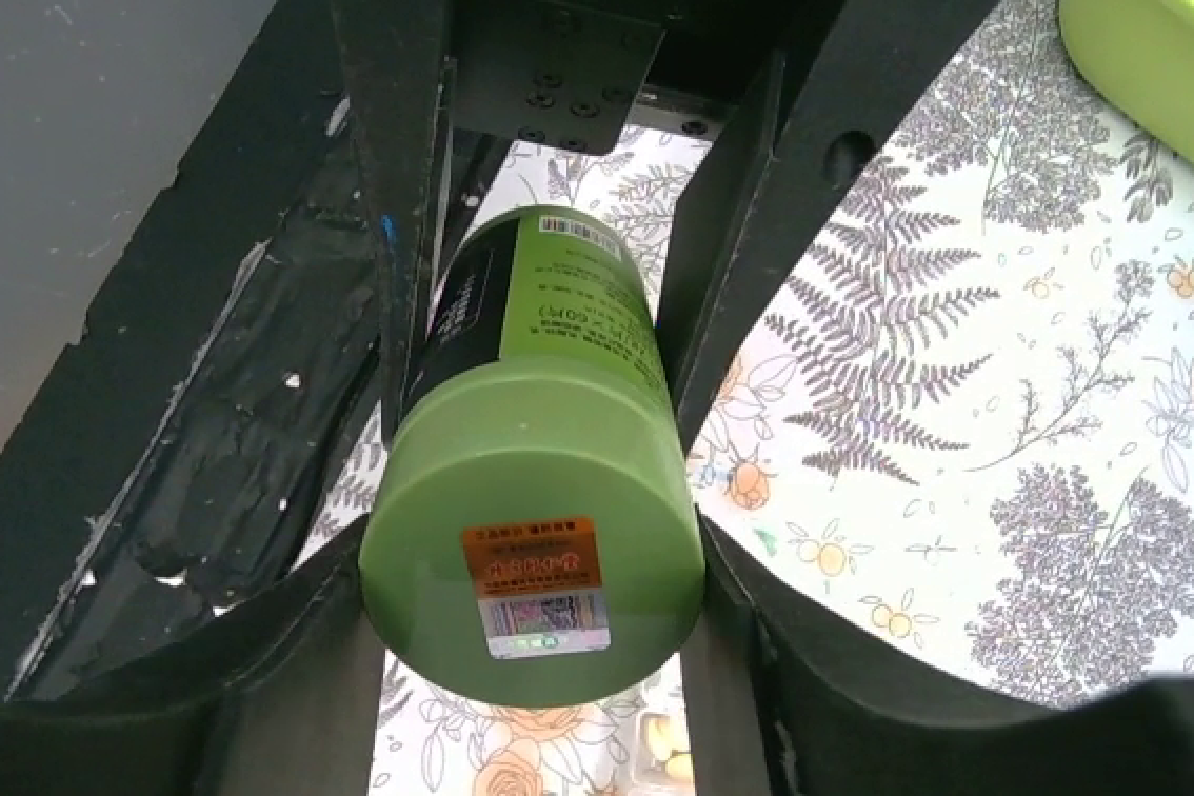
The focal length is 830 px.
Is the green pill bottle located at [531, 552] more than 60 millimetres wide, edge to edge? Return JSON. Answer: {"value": false}
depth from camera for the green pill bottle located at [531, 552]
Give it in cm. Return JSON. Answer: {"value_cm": 11.3}
